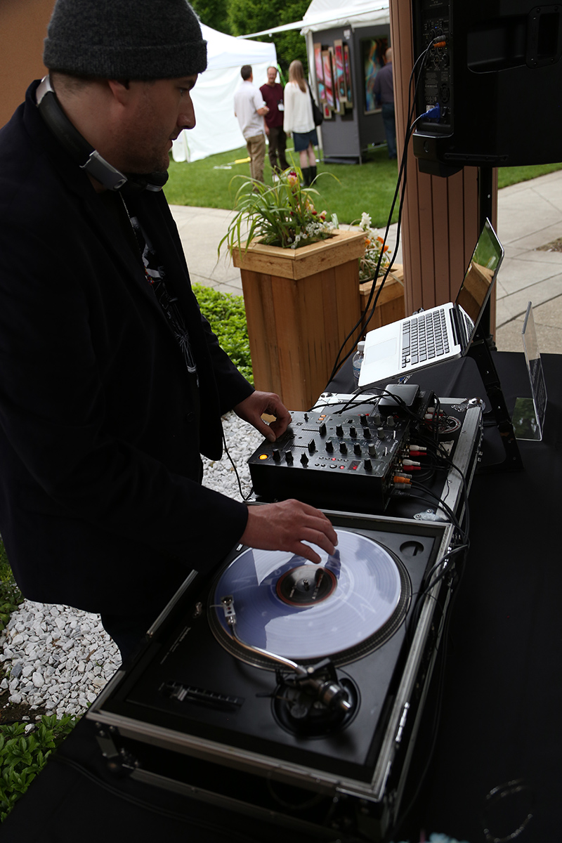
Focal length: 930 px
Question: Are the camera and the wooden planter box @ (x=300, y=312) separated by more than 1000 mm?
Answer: Yes

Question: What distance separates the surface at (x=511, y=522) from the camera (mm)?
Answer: 1686 mm

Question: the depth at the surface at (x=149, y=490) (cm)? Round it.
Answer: 139 cm

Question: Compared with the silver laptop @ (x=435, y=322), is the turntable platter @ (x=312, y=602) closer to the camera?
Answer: Yes

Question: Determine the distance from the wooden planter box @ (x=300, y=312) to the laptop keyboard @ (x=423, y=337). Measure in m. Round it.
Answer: 1.23 m

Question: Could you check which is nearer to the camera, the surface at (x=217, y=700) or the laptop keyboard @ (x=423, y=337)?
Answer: The surface at (x=217, y=700)

